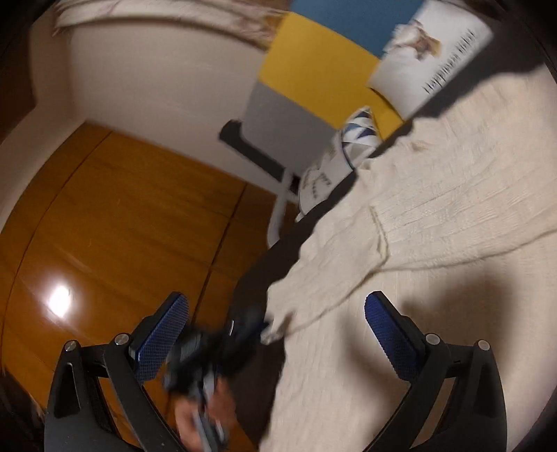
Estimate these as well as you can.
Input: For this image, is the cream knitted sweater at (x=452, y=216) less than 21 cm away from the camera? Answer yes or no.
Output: yes
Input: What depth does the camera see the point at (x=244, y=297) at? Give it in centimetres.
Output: approx. 80.9 cm
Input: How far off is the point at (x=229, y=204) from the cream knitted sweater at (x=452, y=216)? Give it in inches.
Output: approx. 58.7 in
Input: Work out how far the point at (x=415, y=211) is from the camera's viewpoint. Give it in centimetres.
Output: approx. 17.3 cm
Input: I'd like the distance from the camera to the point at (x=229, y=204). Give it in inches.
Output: approx. 60.2 in
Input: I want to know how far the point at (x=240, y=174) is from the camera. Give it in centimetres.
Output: approx. 165.8 cm
